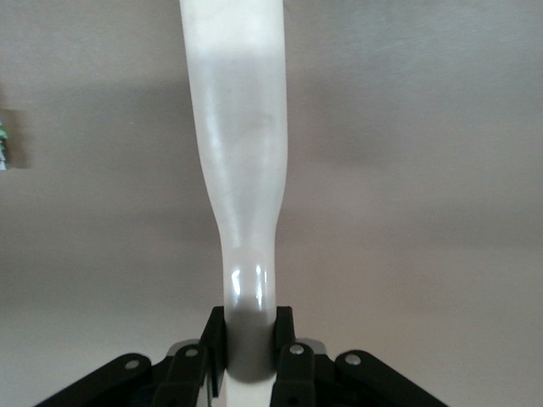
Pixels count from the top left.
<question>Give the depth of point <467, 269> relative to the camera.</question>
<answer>It's about 28 cm away.</answer>
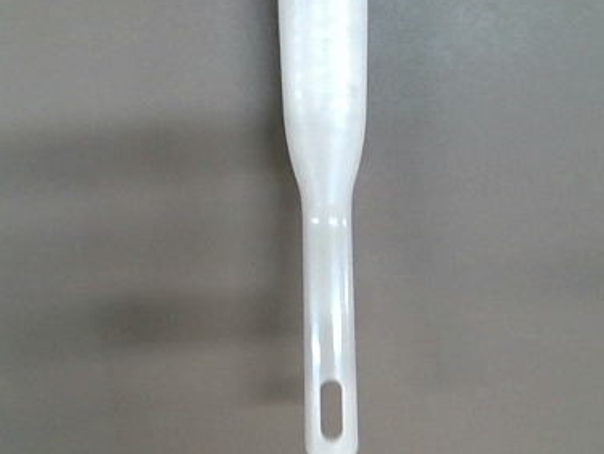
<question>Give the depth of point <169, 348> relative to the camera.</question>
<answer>It's about 36 cm away.</answer>
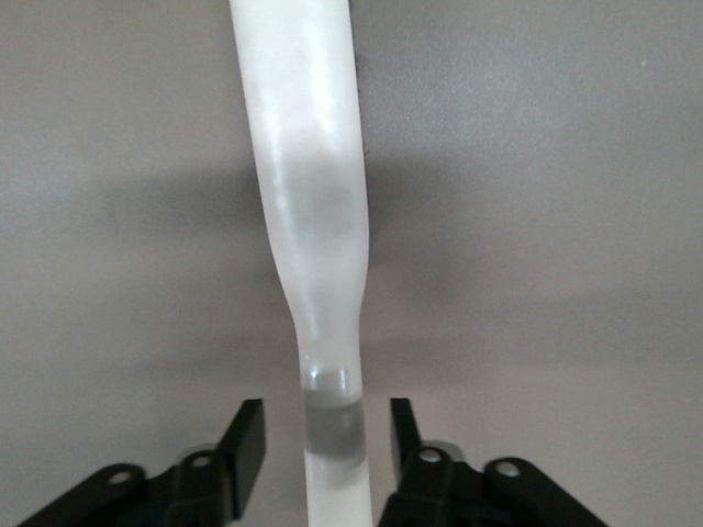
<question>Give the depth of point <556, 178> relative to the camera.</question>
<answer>It's about 19 cm away.</answer>
